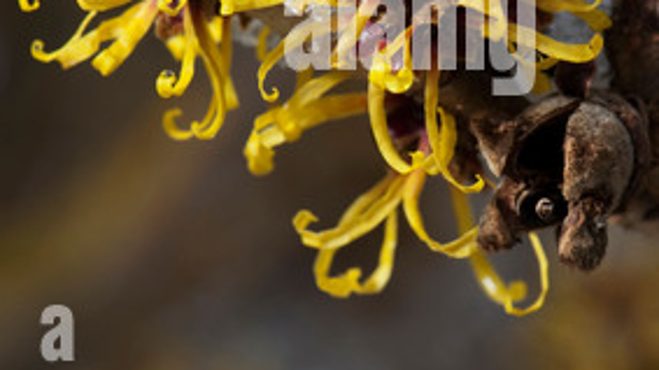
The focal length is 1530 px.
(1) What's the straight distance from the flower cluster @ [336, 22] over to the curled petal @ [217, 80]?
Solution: Around 1.5 cm.
